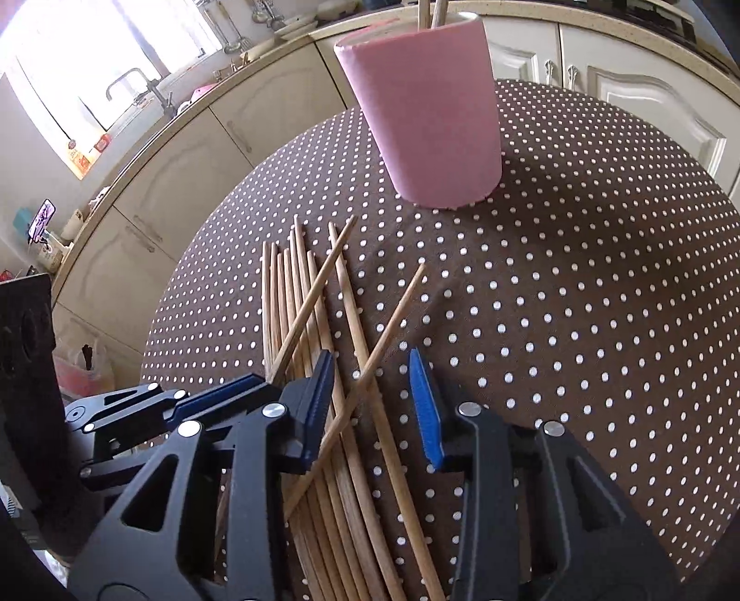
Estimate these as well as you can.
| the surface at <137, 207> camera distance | 626 millimeters. |
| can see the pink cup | Yes. |
